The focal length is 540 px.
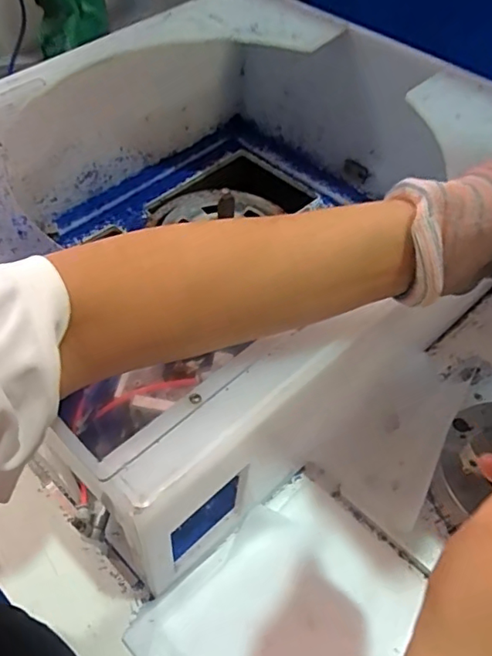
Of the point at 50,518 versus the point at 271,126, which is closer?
the point at 50,518

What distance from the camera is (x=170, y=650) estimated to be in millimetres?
394

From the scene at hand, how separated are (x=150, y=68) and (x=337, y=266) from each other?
1.476 feet

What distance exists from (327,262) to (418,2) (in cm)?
65.0

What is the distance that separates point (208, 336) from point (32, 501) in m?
0.282

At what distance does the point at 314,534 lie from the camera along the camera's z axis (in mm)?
468

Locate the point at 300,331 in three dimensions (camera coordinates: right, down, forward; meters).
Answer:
(0.036, 0.005, 0.378)

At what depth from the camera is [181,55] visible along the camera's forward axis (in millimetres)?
657

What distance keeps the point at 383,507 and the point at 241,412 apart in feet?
0.755

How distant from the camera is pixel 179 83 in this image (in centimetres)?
69.8

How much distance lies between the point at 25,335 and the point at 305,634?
0.329 metres

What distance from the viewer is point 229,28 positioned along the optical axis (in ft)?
2.150

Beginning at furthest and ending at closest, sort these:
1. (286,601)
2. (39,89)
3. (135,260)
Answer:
(39,89), (286,601), (135,260)

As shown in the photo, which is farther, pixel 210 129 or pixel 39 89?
pixel 210 129

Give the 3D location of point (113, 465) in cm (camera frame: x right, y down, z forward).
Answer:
(-7.7, 8.1, 29.9)

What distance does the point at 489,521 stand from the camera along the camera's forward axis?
0.208m

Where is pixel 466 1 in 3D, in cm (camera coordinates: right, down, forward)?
(28.0, -41.4, 79.1)

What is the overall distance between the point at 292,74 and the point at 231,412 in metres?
0.577

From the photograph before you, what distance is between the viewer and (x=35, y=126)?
585 mm

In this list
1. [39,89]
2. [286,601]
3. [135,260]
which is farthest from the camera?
[39,89]

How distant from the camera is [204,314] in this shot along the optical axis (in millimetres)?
296

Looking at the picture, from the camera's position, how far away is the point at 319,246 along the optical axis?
1.008 ft

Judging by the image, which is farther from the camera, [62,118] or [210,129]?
[210,129]
